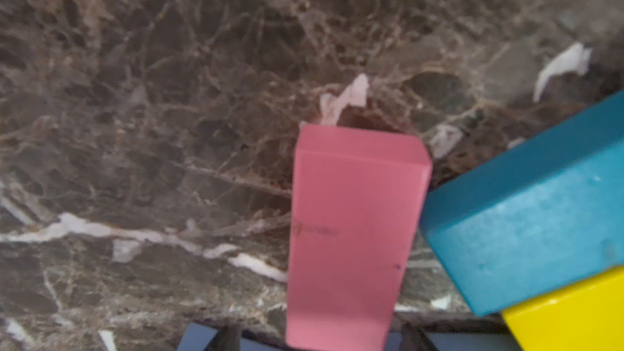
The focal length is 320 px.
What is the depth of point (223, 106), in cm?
8.0
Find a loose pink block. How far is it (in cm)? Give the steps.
Location: (352, 239)
Edge pixels: (291, 235), (410, 248)
Apparent size = sqrt((410 - 291)^2 + (248 - 235)^2) = 120 px
Physical size ≈ 2.8 cm
Depth = focal length * physical size / apparent size = 320 * 2.8 / 120 = 7.5 cm
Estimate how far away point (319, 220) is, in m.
0.074
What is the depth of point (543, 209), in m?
0.068
